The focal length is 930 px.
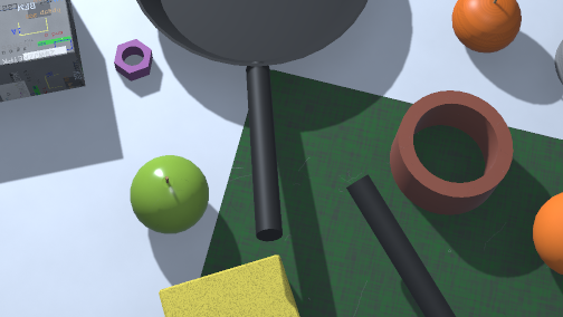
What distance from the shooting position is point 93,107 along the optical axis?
0.865m

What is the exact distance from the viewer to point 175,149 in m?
0.854

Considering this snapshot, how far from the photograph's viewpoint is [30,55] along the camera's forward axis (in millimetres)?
806

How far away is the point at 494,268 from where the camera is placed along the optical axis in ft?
2.712

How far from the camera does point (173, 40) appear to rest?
845 millimetres

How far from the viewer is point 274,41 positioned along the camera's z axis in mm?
896

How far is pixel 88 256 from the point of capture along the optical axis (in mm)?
813

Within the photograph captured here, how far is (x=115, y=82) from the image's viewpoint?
87.6 cm
